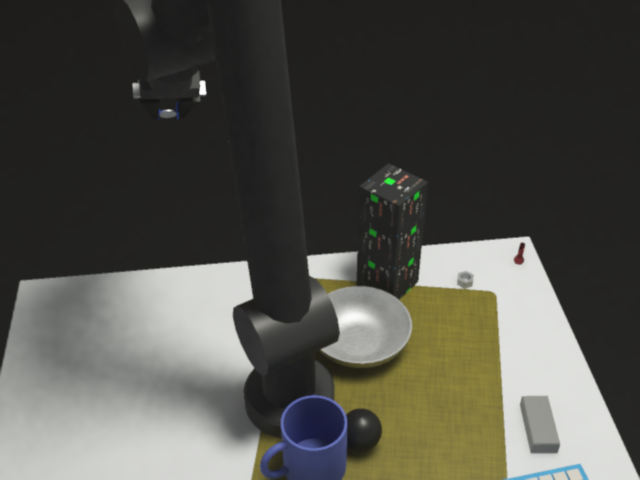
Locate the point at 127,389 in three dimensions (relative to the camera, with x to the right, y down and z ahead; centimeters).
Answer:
(-27.9, 21.6, 122.1)

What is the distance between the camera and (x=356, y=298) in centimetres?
131.6

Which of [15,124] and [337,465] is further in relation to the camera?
[15,124]

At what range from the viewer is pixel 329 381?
118.3 cm

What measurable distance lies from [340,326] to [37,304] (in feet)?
1.599

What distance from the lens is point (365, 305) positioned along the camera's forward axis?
1315 mm

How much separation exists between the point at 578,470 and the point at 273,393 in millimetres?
410

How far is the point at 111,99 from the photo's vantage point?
10.266 ft

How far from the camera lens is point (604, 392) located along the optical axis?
2.099m

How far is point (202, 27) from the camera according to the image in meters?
0.911

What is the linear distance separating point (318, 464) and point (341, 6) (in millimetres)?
2925

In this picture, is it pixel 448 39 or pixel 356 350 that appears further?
pixel 448 39

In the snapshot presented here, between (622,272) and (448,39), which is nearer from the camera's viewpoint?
(622,272)

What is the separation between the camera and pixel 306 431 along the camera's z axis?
113.5 centimetres

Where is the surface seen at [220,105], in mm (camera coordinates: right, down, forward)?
(-365, -493, 3091)

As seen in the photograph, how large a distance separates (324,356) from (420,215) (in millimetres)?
256

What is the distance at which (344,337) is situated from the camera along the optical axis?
4.215 feet
